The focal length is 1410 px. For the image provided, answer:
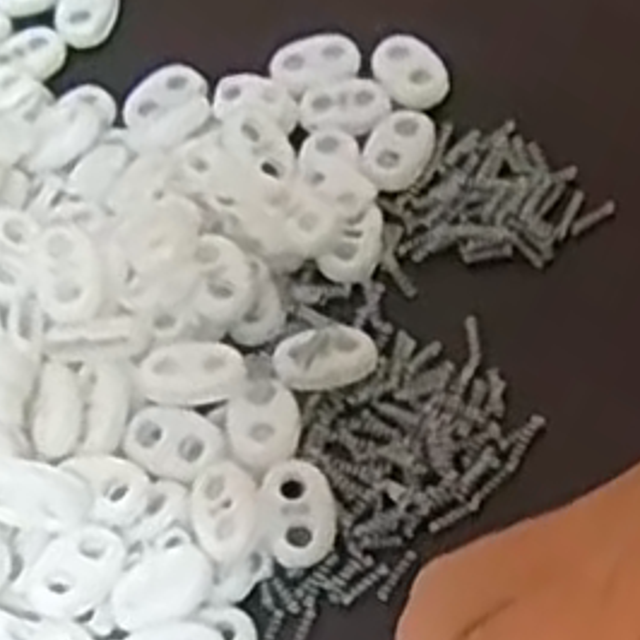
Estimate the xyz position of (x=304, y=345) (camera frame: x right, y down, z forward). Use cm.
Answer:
(-0.3, 0.6, 30.9)

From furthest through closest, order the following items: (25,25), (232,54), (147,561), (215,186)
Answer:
(232,54), (25,25), (215,186), (147,561)

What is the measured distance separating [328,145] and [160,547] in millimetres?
110

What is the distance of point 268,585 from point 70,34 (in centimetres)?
16.9

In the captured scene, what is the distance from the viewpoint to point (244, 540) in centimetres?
28.5

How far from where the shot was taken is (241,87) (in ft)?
1.18

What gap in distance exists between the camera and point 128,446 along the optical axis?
12.01 inches

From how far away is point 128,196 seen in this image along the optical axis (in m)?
0.34

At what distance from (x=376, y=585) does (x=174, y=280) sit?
79 millimetres

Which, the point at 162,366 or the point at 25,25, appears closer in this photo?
the point at 162,366

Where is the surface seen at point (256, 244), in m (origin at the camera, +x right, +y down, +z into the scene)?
(-0.014, -0.017, 0.327)

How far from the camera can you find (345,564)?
11.41 inches

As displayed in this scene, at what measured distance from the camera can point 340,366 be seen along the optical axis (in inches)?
12.14

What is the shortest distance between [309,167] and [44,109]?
0.223 feet

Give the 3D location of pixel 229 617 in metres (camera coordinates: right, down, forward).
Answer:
(-0.019, 0.060, 0.287)

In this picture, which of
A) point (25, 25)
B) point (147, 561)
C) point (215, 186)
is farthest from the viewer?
point (25, 25)

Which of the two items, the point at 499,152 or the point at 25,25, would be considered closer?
the point at 499,152

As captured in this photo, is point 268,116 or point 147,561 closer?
point 147,561

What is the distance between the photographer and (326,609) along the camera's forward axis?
28.7 centimetres

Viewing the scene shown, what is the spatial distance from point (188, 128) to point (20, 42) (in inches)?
2.35

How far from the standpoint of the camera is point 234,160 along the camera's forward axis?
0.34 m

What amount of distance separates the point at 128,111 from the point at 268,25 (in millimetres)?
140

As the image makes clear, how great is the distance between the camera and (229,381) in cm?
30.4
